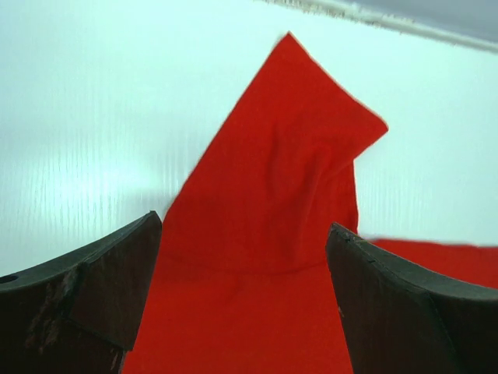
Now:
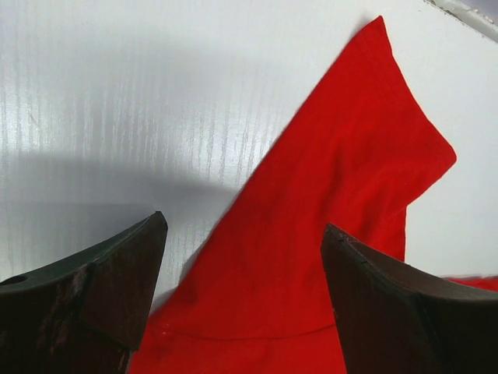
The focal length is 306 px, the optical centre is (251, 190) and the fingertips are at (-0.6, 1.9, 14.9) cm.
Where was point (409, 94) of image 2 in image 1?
[331, 81]
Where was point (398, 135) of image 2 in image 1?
[326, 111]
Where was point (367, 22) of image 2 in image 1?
[281, 38]
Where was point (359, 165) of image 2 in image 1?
[293, 137]
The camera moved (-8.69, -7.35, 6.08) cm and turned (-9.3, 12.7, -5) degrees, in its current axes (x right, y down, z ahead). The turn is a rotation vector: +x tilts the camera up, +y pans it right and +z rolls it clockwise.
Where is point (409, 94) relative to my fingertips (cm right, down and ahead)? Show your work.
Match in image 1: (331, 81)
Lens distortion: small
Without the rotation = (331, 81) rotated by (9.3, -12.7, 5) degrees = (276, 31)
Shift in x = 276 − 409 = -133 px
Pixels from centre = 276 − 251 = 25 px
Depth = (focal length × move right − pixels from centre × move ahead) ÷ shift = (306 × (-8.69) − 25 × 6.08) ÷ (-133) = (-2659.14 − 152) ÷ (-133) = -2811.14 ÷ (-133) = 21.1 cm
Right of the camera ≈ 11.1 cm
Down from the camera ≈ -6.7 cm
From the fingertips = (right, down, depth) − fingertips = (11.1, -6.7, 21.1) − (-0.6, 1.9, 14.9) = (11.7, -8.6, 6.2) cm
Is that point where the fingertips would close? no
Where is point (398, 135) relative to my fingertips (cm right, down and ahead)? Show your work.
Match in image 1: (326, 111)
Lens distortion: small
Without the rotation = (326, 111) rotated by (9.3, -12.7, 5) degrees = (268, 63)
Shift in x = 268 − 398 = -130 px
Pixels from centre = 268 − 251 = 17 px
Depth = (focal length × move right − pixels from centre × move ahead) ÷ shift = (306 × (-8.69) − 17 × 6.08) ÷ (-130) = (-2659.14 − 103.36) ÷ (-130) = -2762.5 ÷ (-130) = 21.2 cm
Right of the camera = (x − centre x) × depth ÷ focal length = (398 − 251) × 21.2 ÷ 306 = 10.2 cm
Down from the camera = (y − centre y) × depth ÷ focal length = (135 − 190) × 21.2 ÷ 306 = -3.8 cm
From the fingertips = (right, down, depth) − fingertips = (10.2, -3.8, 21.2) − (-0.6, 1.9, 14.9) = (10.8, -5.7, 6.3) cm
Is that point where the fingertips would close? no
